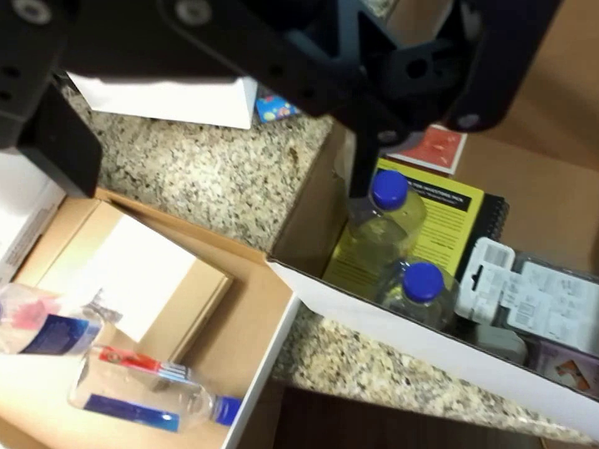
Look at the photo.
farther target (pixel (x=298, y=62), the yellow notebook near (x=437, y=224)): The yellow notebook near (x=437, y=224)
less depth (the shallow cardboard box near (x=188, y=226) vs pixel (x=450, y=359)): Pixel (x=450, y=359)
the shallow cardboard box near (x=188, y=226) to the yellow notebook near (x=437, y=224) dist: 12 inches
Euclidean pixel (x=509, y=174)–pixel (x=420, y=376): 11 inches
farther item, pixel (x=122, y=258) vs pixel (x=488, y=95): Pixel (x=122, y=258)
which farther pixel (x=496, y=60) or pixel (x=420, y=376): Pixel (x=420, y=376)
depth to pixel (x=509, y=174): 23 inches
